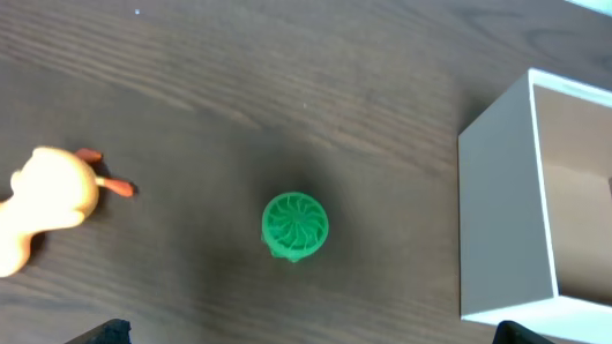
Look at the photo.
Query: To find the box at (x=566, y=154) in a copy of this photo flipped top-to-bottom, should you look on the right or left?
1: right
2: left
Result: 1
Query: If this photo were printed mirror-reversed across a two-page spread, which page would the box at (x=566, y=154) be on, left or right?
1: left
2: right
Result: 1
